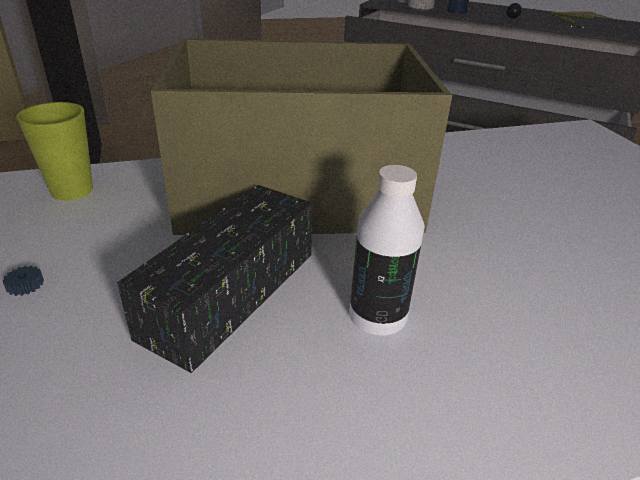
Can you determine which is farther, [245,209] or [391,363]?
[245,209]

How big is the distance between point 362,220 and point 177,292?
0.531 feet

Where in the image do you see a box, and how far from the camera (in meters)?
[216,276], 0.426 meters

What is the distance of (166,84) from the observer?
534mm

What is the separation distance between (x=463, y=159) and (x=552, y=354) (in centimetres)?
39.8

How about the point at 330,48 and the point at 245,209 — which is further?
the point at 330,48

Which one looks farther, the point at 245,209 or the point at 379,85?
the point at 379,85

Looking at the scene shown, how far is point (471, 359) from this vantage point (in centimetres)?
45.4

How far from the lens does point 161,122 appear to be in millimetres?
514

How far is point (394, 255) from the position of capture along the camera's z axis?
16.57 inches

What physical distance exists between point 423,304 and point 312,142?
0.203 metres

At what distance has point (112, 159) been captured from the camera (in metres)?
2.284

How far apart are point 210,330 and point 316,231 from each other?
21.2cm

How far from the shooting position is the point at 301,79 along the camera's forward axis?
69.3cm

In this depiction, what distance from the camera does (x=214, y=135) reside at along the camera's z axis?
52.6 cm

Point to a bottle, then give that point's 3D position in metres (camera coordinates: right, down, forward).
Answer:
(387, 254), at (0.056, 0.012, 0.421)

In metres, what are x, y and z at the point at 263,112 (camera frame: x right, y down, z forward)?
(-0.057, -0.129, 0.516)

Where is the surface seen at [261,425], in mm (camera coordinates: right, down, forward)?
(-45, 142, 391)

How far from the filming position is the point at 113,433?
38.1 centimetres
